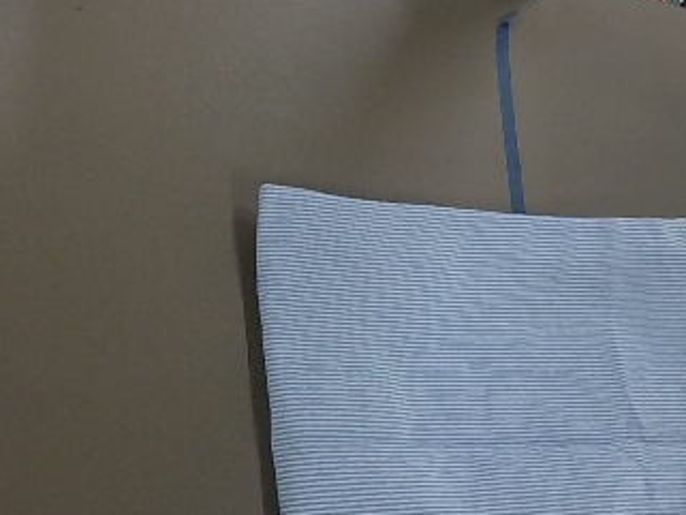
Input: What depth would a depth sensor at the camera report for pixel [635, 477]?
Output: 58.7 centimeters
Input: By what amount is pixel [528, 26] deeper than pixel [569, 426]?
Output: 9.7 centimeters
Input: So how much further back is pixel [635, 244] than pixel [355, 236], then?
Output: 9.0 centimeters
Input: is pixel [67, 210] further away than 20 centimeters from cam
Output: yes
Input: Tell me the distance from the camera to pixel [281, 176].
Output: 54.9 centimeters
Input: What is the direct line distance between pixel [355, 236] and pixel [635, 477]?
Output: 21.3 centimeters
